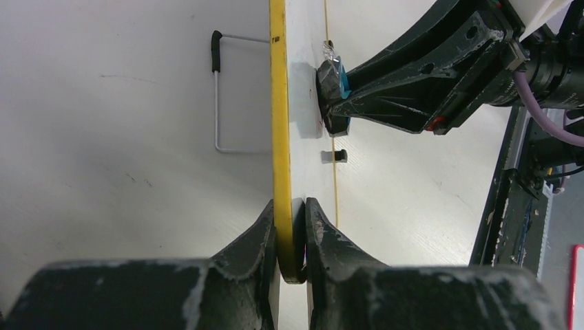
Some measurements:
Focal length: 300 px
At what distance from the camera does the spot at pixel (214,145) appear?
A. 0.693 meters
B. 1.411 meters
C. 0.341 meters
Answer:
C
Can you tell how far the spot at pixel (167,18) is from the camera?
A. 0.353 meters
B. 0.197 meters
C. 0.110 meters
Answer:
A
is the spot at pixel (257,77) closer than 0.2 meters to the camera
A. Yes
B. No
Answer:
B
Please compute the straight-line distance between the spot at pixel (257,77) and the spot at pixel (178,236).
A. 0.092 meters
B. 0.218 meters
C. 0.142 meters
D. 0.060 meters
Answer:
B
